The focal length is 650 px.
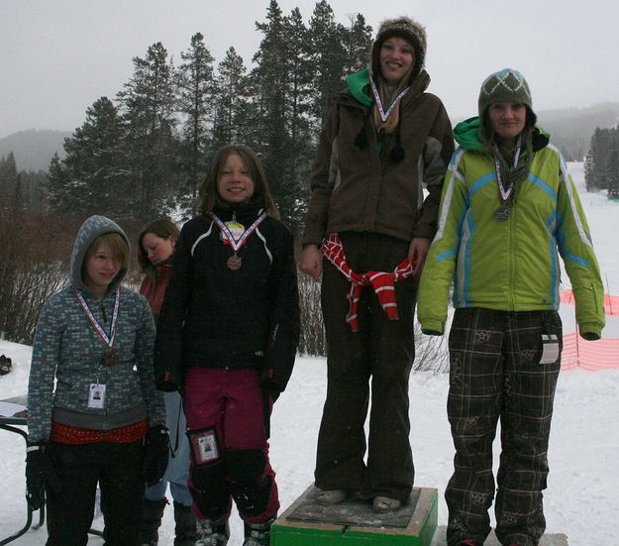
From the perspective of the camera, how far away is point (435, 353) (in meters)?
11.8

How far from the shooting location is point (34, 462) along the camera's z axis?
113 inches

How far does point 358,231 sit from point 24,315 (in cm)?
927

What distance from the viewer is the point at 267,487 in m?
2.98

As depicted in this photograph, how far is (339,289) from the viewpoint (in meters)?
3.06

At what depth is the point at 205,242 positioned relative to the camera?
311 centimetres

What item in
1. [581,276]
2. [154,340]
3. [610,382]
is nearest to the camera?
[581,276]

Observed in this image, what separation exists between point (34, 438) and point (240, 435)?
92cm

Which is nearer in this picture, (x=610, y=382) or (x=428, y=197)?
(x=428, y=197)

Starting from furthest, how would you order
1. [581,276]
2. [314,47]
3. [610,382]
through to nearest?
1. [314,47]
2. [610,382]
3. [581,276]

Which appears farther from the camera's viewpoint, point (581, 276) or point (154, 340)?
point (154, 340)

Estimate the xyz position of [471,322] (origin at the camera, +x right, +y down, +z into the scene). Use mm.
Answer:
(711, 217, 2863)

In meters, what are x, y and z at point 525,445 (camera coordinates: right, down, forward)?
(0.92, 0.74, 2.80)

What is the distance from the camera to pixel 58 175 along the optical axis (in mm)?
32781

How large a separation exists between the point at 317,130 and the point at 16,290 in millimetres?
18787

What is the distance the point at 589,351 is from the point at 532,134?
40.2 ft

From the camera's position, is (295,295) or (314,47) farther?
(314,47)

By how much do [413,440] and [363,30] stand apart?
24.3m

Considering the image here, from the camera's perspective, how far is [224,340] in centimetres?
298

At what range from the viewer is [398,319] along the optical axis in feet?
9.74

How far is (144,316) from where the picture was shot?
3.34m

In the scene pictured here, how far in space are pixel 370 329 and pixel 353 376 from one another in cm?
23

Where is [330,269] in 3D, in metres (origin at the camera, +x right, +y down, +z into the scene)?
(0.10, -0.02, 3.10)
